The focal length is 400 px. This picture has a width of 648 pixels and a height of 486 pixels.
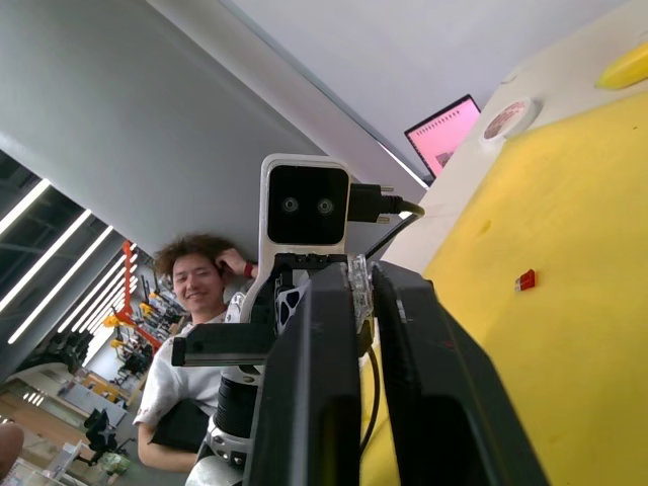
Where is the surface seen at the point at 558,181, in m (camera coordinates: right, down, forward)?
(0.250, -0.058, 0.419)

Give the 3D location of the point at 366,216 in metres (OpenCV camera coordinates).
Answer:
(0.024, -0.012, 0.231)

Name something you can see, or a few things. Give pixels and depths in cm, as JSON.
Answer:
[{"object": "red fuse", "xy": [524, 279], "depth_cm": 35.3}]

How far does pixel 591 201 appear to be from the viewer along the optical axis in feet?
1.172

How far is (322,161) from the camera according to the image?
20.8cm

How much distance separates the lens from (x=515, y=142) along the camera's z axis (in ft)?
1.836

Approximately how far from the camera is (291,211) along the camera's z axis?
0.697ft

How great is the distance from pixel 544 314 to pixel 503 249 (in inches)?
4.68

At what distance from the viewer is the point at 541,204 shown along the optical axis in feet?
1.375

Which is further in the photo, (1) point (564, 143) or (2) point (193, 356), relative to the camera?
(1) point (564, 143)

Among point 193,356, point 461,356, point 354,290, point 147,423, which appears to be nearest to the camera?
point 461,356

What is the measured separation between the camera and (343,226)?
0.706 feet

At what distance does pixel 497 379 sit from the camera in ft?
0.208

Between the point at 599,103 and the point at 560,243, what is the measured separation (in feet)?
0.822

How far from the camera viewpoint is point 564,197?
39.4 centimetres

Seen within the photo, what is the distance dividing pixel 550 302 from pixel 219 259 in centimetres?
99.2

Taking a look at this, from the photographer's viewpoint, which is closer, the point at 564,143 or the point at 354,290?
the point at 354,290

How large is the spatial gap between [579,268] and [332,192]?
0.767 feet
